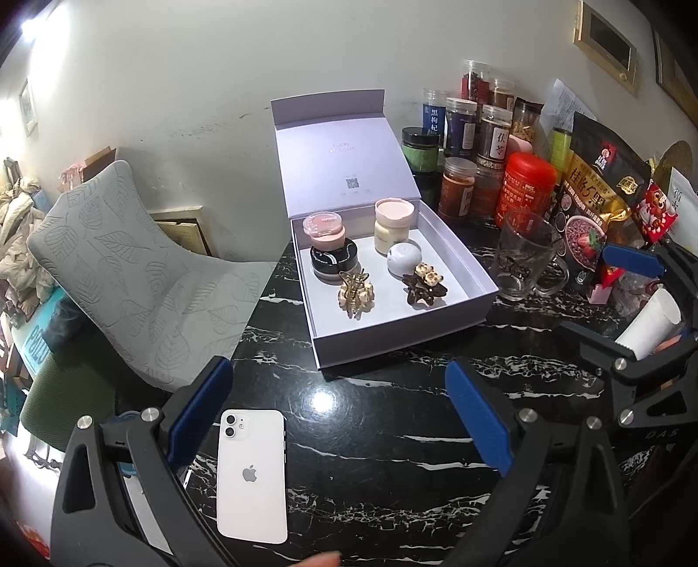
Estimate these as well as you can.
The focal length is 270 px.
Operator: Does the pink-lidded jar at pixel 325,227 need to move down or up in the image so that it reaches the white phone?
Robot: down
Operator: camera-relative depth of the white phone versus the pink-lidded jar at pixel 325,227: farther or closer?
Robot: closer
Operator: If the dark hair clip at pixel 425,286 were picked up and set down at the white phone, which way would it have moved across the image: left or right?
Robot: left
Operator: Quick check: is the gold hair clip at pixel 356,295 less than 1.1 inches wide?
Robot: No
Operator: to bring the black jar at pixel 334,260 to the white phone, closer to camera or farther from camera?
Robot: closer
Operator: Determine whether the white phone is down or up from the white dome in the image.
Robot: down
Operator: So to get the white phone to the dark hair clip at pixel 425,286, are we moving it closer to the camera or farther from the camera?
Robot: farther
Operator: If someone slid the gold hair clip at pixel 356,295 over to the white phone, would it travel up or down in the frame?
Robot: down
